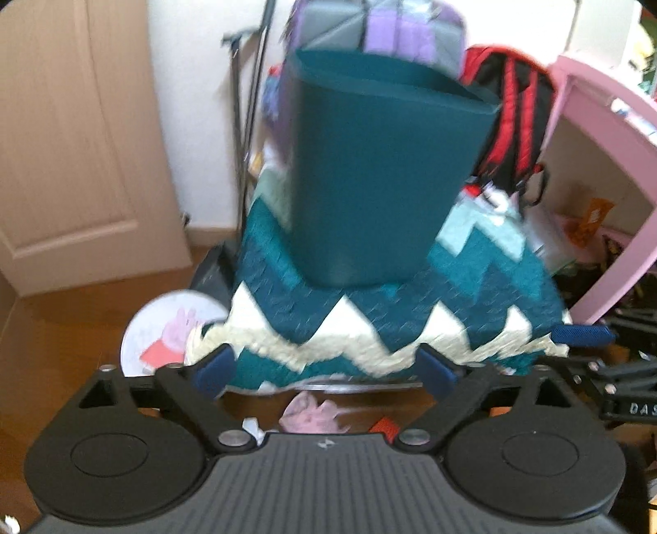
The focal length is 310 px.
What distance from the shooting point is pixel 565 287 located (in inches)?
28.48

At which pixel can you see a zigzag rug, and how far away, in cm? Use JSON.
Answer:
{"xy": [393, 324], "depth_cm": 41.7}

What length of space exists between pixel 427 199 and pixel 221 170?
629 mm

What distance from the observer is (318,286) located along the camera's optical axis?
0.438 meters

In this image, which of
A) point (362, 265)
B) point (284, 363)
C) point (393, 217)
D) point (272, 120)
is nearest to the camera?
point (393, 217)

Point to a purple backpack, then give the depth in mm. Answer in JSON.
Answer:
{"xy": [390, 32], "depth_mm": 356}

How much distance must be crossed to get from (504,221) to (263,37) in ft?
2.148

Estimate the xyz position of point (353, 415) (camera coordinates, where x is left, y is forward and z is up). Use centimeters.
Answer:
(-6.9, 68.0, -34.0)

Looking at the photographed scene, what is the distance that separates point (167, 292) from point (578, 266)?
1290mm

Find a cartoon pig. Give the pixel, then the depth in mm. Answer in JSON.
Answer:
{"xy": [180, 331], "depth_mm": 593}

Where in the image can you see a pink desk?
[595, 102]

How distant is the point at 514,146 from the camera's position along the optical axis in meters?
0.562

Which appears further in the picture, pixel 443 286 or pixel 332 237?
pixel 443 286

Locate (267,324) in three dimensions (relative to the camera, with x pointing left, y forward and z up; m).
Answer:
(0.075, 0.399, -0.068)

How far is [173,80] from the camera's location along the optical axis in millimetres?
552

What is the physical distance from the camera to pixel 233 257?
85.0 cm

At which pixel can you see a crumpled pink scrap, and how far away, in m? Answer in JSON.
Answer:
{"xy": [311, 415], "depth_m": 0.594}

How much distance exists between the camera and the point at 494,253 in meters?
0.531

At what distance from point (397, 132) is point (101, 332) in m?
0.928

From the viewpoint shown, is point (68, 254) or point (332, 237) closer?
point (332, 237)

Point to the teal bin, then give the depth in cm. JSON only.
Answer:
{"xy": [381, 173], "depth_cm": 28.2}

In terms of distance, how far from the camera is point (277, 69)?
19.33 inches

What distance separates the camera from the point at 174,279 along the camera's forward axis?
2.911 ft
